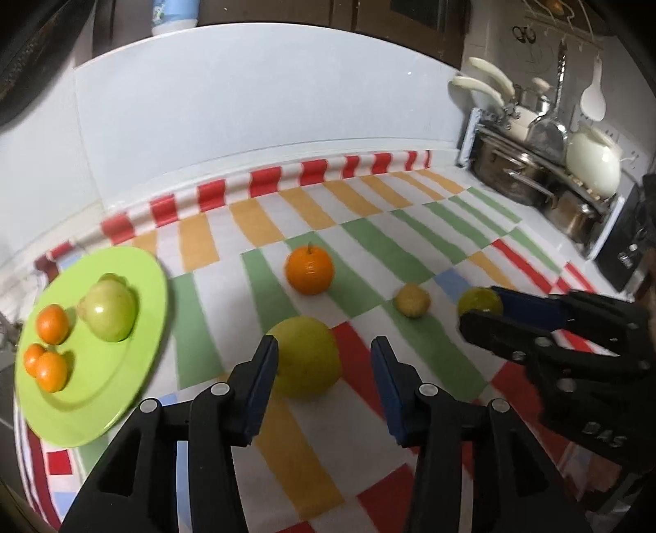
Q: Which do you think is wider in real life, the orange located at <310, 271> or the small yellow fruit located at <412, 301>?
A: orange
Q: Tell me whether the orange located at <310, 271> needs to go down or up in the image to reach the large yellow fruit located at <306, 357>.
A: down
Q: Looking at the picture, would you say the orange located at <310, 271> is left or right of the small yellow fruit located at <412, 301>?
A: left
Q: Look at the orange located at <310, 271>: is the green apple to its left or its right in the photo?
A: left
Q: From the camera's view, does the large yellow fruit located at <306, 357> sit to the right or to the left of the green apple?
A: right
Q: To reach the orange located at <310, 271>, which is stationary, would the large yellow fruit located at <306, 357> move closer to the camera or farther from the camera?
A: farther
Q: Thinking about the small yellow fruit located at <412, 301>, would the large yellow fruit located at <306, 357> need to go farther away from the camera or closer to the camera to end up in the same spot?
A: farther
